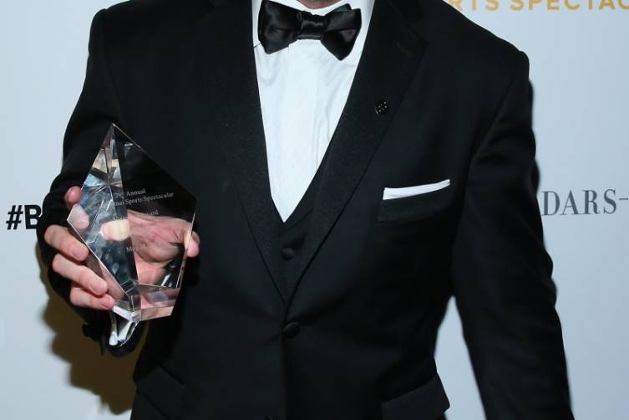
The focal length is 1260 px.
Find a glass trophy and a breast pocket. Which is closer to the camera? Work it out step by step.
Glass trophy: pixel (134, 228), depth ≈ 138.9 cm
Breast pocket: pixel (416, 202), depth ≈ 157.0 cm
Compare the depths: 138.9 < 157.0
Closer: glass trophy
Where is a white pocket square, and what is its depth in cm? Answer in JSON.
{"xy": [413, 190], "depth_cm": 156.9}
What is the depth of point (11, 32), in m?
1.837
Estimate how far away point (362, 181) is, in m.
1.551
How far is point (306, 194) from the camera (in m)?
1.527
